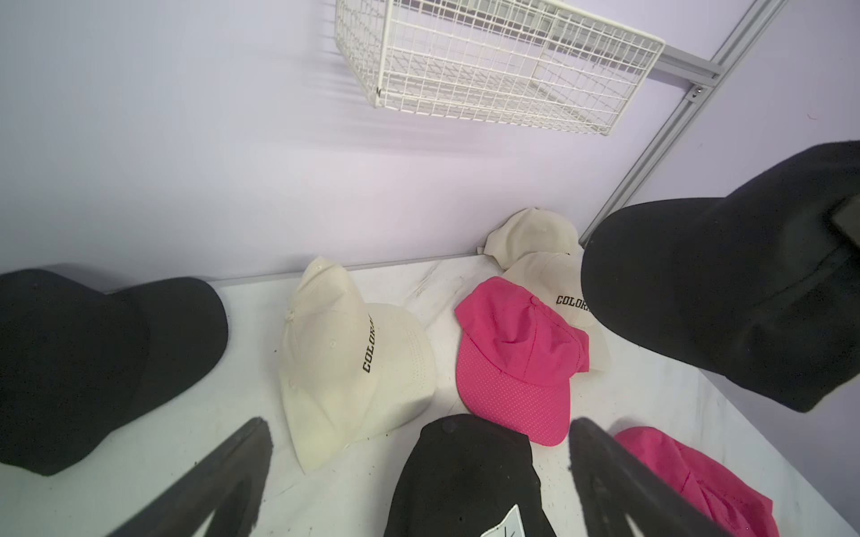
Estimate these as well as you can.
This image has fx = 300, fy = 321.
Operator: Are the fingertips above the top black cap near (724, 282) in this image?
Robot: No.
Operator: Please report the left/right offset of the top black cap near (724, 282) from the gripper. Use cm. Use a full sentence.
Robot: The left/right gap between the gripper fingers and the top black cap near (724, 282) measures 21.4cm right.
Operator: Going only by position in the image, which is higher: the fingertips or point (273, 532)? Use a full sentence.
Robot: In the image, the fingertips appear higher than point (273, 532).
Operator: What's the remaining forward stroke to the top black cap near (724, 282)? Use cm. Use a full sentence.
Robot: The approach depth from the fingertips to the top black cap near (724, 282) is about 12.3cm.
